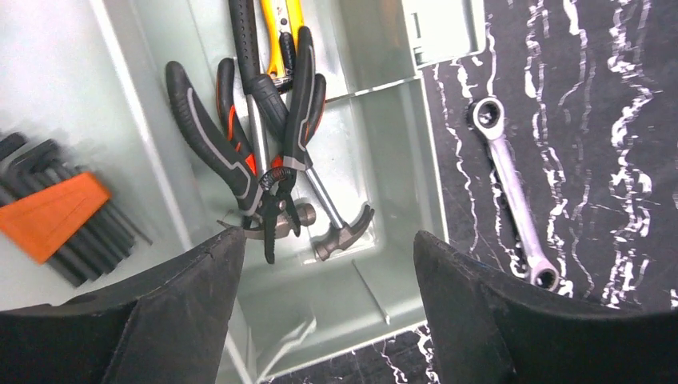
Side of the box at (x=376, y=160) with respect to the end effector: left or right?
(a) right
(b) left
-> a
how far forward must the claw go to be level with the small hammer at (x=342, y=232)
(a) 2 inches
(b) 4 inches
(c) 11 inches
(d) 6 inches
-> b
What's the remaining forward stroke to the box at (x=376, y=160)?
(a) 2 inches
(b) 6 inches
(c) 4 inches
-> b
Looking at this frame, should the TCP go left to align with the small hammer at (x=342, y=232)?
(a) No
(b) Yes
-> a
